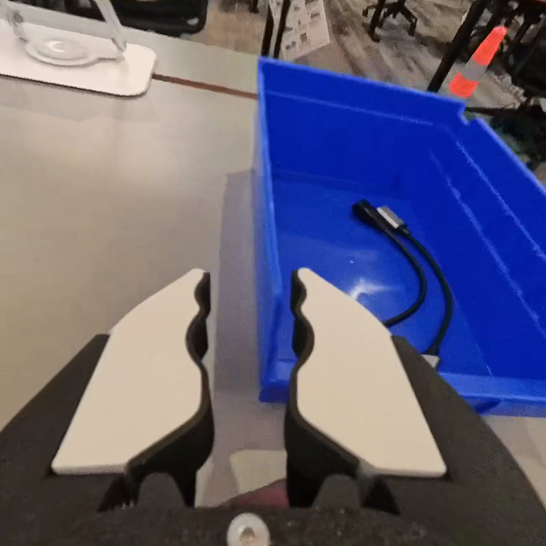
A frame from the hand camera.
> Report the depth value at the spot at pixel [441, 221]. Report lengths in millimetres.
around 356 millimetres
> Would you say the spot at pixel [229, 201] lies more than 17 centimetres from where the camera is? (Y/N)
Y
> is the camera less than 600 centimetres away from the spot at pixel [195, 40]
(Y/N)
Y
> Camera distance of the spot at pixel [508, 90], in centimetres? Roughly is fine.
around 367 centimetres
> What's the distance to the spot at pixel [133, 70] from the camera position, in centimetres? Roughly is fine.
around 48 centimetres
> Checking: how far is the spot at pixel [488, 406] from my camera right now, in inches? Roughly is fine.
around 8 inches
